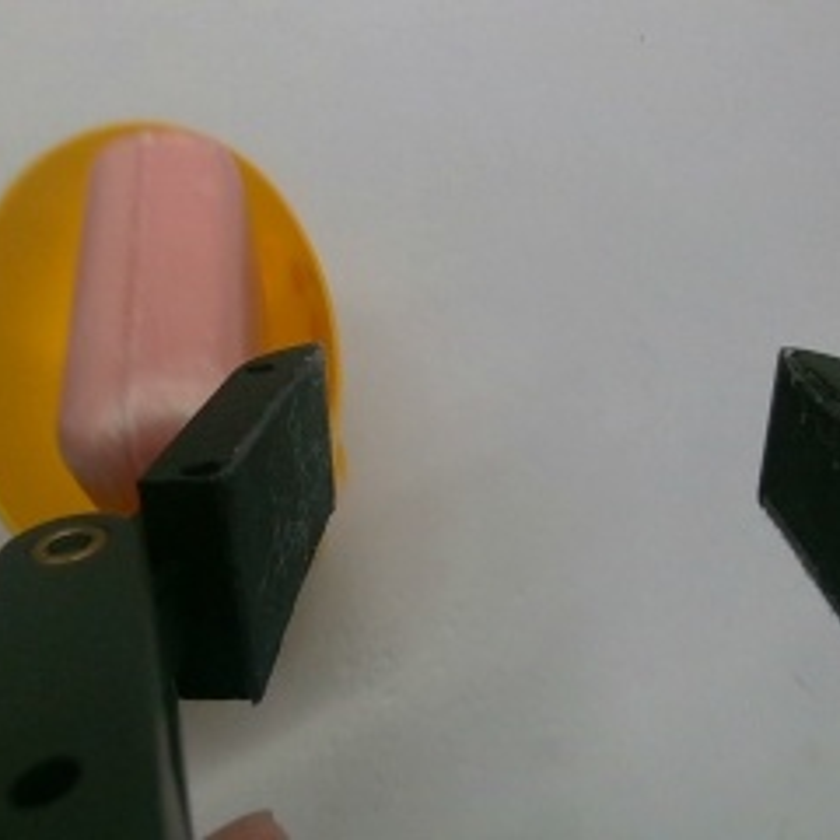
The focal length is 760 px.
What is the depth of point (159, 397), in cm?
12.5
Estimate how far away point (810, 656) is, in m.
0.196
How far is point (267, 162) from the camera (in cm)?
26.3
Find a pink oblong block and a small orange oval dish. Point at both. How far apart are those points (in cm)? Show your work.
Pink oblong block: at (152, 292), depth ≈ 13.6 cm
Small orange oval dish: at (19, 330), depth ≈ 16.4 cm
Difference across the image ≈ 4.2 cm
Depth difference = 16.4 − 13.6 = 2.8 cm
Straight-line distance = √(difference across the image² + depth difference²) = √(4.2² + 2.8²) = 5.0 cm
